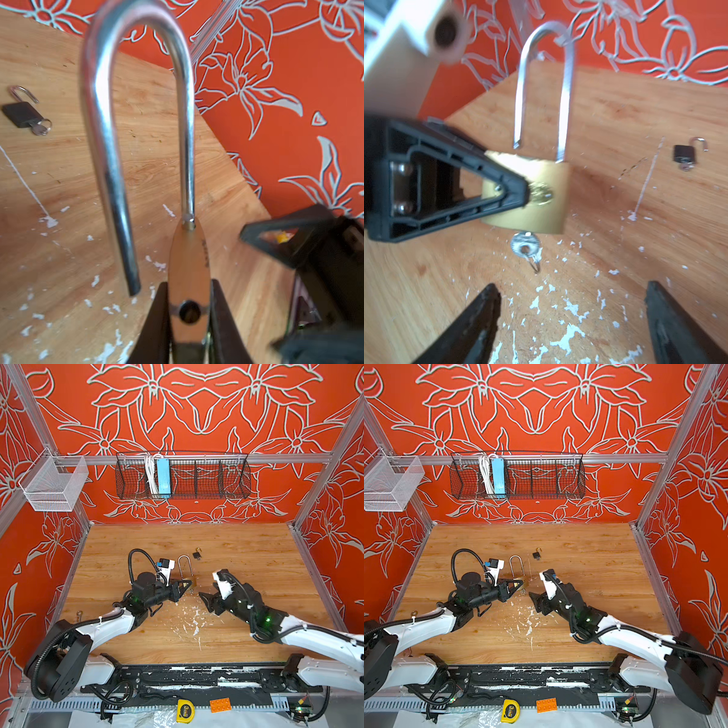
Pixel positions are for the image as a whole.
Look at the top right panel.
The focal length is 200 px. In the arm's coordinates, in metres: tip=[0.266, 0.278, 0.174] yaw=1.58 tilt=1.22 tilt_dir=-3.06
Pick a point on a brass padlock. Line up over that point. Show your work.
Brass padlock: pixel (551, 176)
Where the gripper would land: (601, 339)
Error right in the image ≈ -0.010 m
Error up in the image ≈ 0.059 m
Image right, in the arm's axes = (cos(yaw), sin(yaw)) = (cos(1.58), sin(1.58)) = (-0.009, 1.000)
Image up, in the arm's axes = (-sin(yaw), cos(yaw)) = (-1.000, -0.009)
Move = error right × image right + error up × image up = -0.010 × (-0.009, 1.000) + 0.059 × (-1.000, -0.009) = (-0.059, -0.011) m
Goal = tip + move = (0.266, 0.278) + (-0.059, -0.011) = (0.207, 0.267) m
Distance to move = √((-0.059)² + (-0.011)²) = 0.060 m
Lined up already (within 0.02 m)? 0.060 ≥ 0.02, so no
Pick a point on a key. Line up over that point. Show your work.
Key: pixel (525, 246)
Where the gripper would land: (601, 339)
Error right in the image ≈ -0.038 m
Error up in the image ≈ 0.036 m
Image right, in the arm's axes = (cos(yaw), sin(yaw)) = (cos(1.58), sin(1.58)) = (-0.009, 1.000)
Image up, in the arm's axes = (-sin(yaw), cos(yaw)) = (-1.000, -0.009)
Move = error right × image right + error up × image up = -0.038 × (-0.009, 1.000) + 0.036 × (-1.000, -0.009) = (-0.036, -0.038) m
Goal = tip + move = (0.266, 0.278) + (-0.036, -0.038) = (0.230, 0.240) m
Distance to move = √((-0.036)² + (-0.038)²) = 0.052 m
Lined up already (within 0.02 m)? 0.052 ≥ 0.02, so no
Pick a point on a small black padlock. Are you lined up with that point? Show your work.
Small black padlock: pixel (684, 153)
Where the gripper would land: (601, 339)
Error right in the image ≈ 0.156 m
Error up in the image ≈ 0.220 m
Image right, in the arm's axes = (cos(yaw), sin(yaw)) = (cos(1.58), sin(1.58)) = (-0.009, 1.000)
Image up, in the arm's axes = (-sin(yaw), cos(yaw)) = (-1.000, -0.009)
Move = error right × image right + error up × image up = 0.156 × (-0.009, 1.000) + 0.220 × (-1.000, -0.009) = (-0.221, 0.154) m
Goal = tip + move = (0.266, 0.278) + (-0.221, 0.154) = (0.045, 0.432) m
Distance to move = √((-0.221)² + 0.154²) = 0.269 m
Lined up (within 0.02 m)? 0.269 ≥ 0.02, so no
